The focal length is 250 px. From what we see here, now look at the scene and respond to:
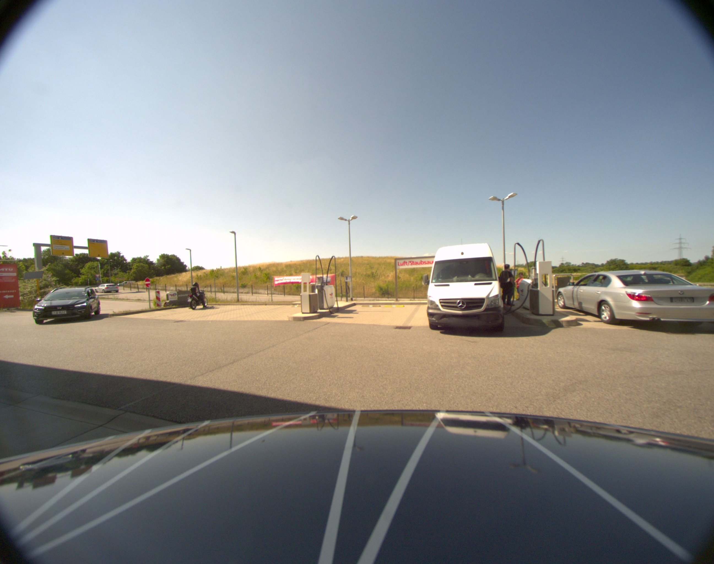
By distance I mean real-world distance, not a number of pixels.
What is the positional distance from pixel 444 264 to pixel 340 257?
53620 mm

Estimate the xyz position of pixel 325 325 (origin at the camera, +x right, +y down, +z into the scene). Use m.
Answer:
(-1.22, 1.51, 9.18)

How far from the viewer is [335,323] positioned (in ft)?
31.3

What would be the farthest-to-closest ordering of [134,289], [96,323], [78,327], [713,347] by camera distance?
[134,289] > [96,323] > [78,327] > [713,347]

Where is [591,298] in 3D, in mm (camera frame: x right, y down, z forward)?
(7056, 403, 7581)

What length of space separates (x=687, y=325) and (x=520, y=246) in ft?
14.3

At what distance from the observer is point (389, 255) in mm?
71102

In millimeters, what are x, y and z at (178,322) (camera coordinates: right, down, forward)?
(-8423, 1775, 11768)

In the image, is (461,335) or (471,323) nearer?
(471,323)

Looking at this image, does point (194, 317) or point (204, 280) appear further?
point (204, 280)

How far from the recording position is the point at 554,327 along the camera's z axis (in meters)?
6.88

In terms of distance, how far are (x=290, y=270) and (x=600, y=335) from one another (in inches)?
1802

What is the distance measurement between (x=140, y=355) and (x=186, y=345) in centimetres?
104

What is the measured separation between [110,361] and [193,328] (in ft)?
13.6

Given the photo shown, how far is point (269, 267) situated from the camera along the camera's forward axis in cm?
5394

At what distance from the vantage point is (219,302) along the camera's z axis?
65.9 ft

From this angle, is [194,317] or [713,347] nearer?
[713,347]

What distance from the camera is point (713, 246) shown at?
18492mm

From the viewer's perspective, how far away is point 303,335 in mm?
7771

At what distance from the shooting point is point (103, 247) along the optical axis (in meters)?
42.0

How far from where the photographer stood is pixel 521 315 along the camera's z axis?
329 inches

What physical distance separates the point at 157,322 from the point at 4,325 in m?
7.79

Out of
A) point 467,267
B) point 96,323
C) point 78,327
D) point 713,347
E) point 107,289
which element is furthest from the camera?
point 107,289
